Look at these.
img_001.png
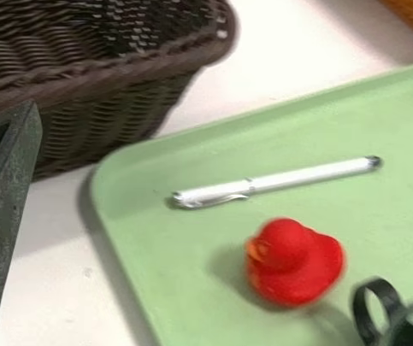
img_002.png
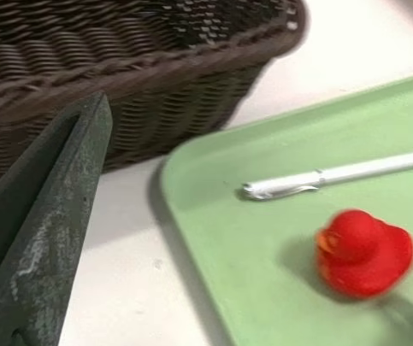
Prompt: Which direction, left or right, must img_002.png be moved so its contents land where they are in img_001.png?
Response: left

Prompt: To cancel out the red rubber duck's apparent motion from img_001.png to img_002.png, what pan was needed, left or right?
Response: right

